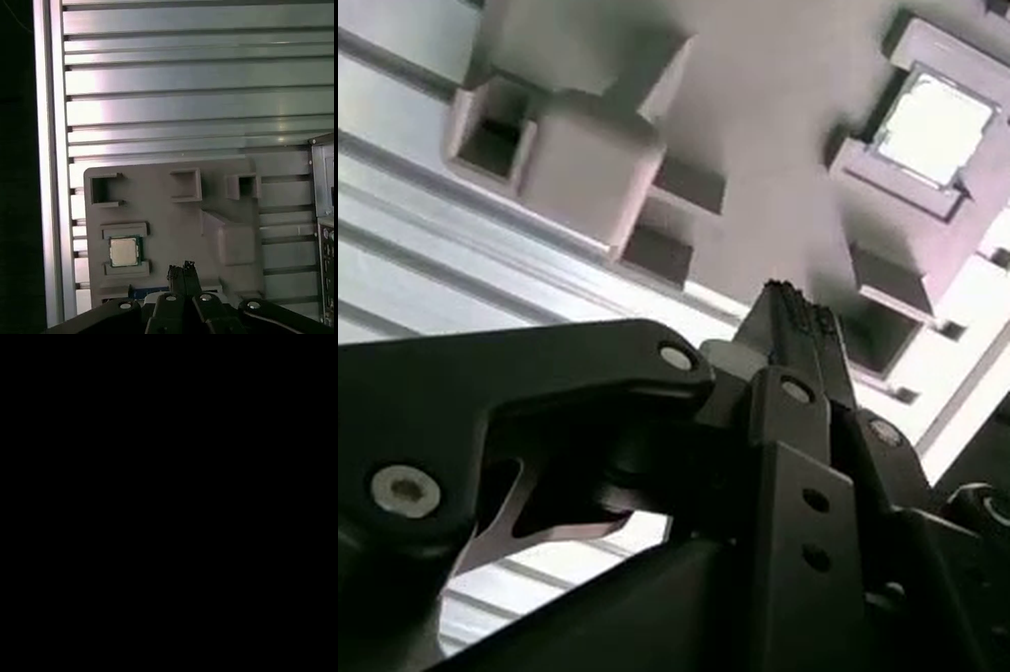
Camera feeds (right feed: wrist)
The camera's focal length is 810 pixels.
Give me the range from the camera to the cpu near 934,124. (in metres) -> 0.302 m
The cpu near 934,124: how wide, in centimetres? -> 3.5 cm
